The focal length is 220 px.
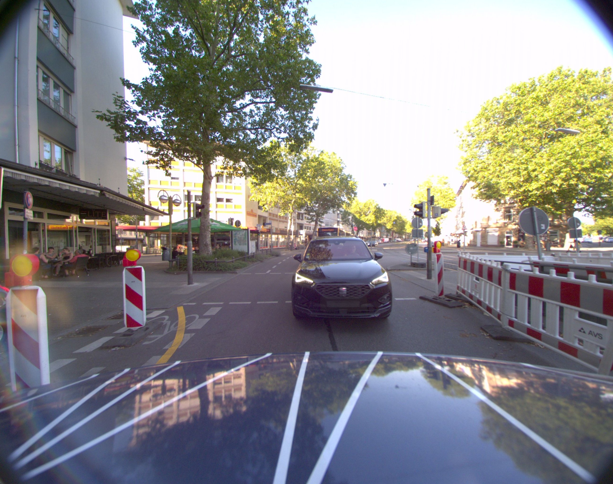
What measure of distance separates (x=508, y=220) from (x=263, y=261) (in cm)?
4599

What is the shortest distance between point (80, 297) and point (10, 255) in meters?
5.37

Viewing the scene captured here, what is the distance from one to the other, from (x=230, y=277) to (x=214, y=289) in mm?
2182

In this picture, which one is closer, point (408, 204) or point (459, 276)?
point (459, 276)

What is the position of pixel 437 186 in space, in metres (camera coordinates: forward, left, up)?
(50.79, -30.65, 13.66)

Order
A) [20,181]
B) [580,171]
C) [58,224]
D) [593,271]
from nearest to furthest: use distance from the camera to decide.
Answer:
[593,271] < [20,181] < [58,224] < [580,171]

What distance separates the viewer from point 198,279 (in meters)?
9.46

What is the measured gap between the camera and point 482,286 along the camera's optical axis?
4.00 m

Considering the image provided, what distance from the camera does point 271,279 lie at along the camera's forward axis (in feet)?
30.1

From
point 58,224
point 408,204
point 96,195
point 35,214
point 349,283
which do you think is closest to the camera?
point 349,283

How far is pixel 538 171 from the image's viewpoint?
77.2ft

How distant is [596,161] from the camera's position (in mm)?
19872

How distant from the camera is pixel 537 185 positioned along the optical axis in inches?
871

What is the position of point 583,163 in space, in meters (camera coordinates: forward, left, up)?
(21.98, -28.20, 8.28)

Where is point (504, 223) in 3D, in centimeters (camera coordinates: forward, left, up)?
(3917, -3576, 373)

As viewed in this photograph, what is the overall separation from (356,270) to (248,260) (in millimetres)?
11954

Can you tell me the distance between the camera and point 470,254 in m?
22.2

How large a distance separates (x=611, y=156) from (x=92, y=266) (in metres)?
49.0

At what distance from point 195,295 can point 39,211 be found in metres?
9.27

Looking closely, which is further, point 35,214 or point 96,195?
point 35,214

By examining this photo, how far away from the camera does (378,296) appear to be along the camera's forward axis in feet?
11.5

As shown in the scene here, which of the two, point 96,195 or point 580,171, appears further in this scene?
point 580,171

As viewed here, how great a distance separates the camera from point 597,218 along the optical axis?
30.7m
